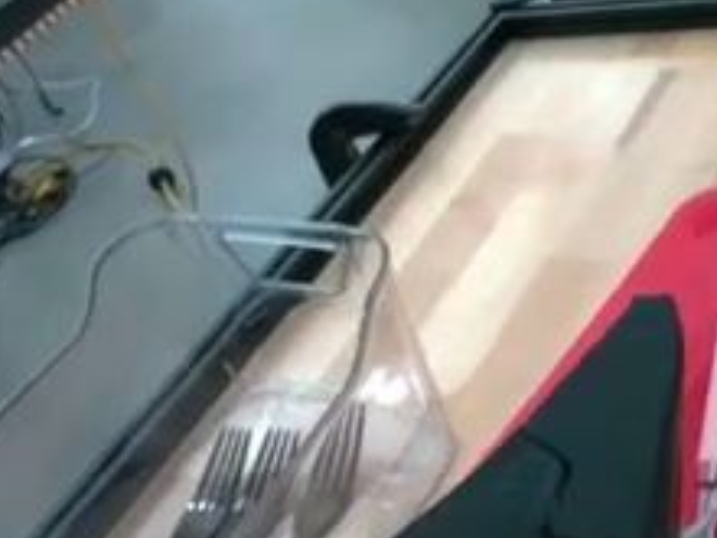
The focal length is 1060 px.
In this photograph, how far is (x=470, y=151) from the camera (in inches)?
26.33

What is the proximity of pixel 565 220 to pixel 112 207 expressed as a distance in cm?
238.9

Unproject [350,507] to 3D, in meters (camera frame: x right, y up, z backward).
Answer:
(-0.001, -0.102, -0.484)

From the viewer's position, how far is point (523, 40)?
2.473 ft

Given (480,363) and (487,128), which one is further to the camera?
(487,128)

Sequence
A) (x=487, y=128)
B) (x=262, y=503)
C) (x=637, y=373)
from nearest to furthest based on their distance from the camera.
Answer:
(x=637, y=373) < (x=262, y=503) < (x=487, y=128)

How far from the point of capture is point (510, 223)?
0.594 meters

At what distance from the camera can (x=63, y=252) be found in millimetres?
2763

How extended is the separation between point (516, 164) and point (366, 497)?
23.8 centimetres

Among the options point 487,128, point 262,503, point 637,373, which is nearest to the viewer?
point 637,373

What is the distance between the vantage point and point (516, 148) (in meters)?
0.650

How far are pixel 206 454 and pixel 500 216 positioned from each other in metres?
0.197

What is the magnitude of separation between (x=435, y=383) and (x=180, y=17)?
11.181 feet

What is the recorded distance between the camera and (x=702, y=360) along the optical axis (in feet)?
1.464

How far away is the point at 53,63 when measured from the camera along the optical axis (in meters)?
3.833

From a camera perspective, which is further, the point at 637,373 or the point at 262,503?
the point at 262,503

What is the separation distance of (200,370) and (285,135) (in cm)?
225.4

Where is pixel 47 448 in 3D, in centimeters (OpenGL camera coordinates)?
(-54.8, -32.1, -216.9)

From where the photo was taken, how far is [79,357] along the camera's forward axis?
7.769 feet

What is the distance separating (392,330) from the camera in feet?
1.843

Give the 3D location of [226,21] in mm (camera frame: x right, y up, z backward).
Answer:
(-416, 810, -3568)

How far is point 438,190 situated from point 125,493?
0.237 metres
